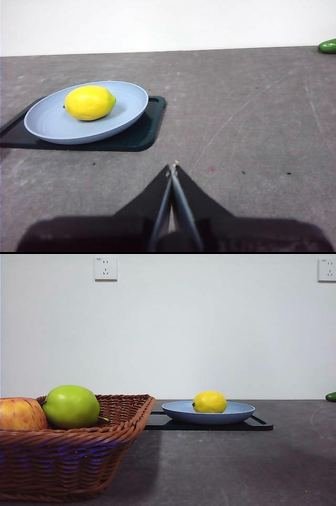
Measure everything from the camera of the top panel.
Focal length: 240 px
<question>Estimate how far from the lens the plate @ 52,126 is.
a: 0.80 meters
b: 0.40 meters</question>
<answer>b</answer>
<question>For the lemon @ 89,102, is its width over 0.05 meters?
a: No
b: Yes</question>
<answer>b</answer>
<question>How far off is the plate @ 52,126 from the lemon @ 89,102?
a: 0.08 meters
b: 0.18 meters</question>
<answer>a</answer>
